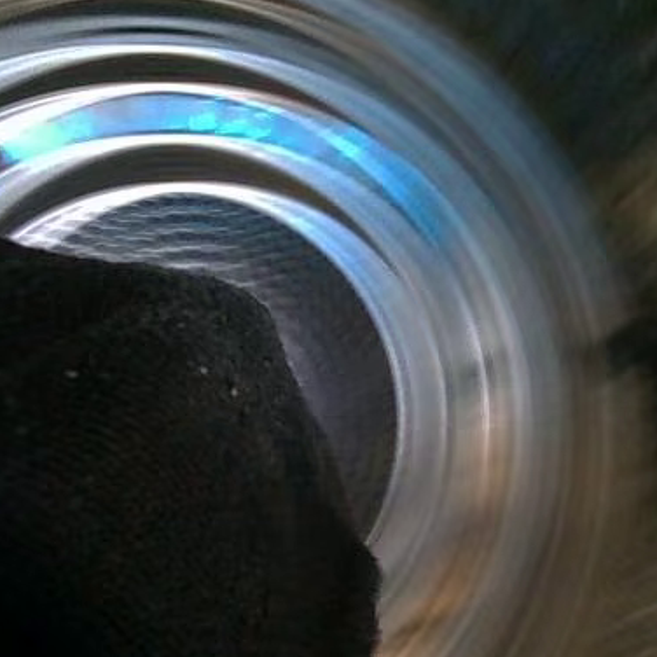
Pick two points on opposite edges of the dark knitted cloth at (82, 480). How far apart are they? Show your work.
Real span ≈ 3.6 cm
Opposite edges: (40, 644), (139, 267)
Span in pixels = √((139 − 40)² + (644 − 267)²) = 390 px
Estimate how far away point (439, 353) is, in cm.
50.5
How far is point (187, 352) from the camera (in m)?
0.073
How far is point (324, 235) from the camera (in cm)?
49.9
